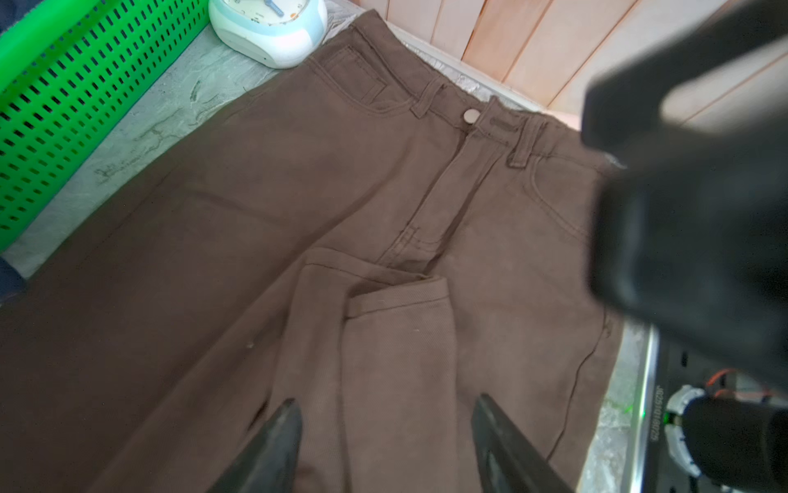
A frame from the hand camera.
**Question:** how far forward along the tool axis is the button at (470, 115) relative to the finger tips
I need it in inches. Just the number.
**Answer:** 9.9

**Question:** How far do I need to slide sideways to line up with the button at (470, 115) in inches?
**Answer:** 3.6 to the right

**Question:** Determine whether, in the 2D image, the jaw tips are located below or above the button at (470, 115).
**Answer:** below

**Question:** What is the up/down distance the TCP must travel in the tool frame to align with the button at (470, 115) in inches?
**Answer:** 3.2 up

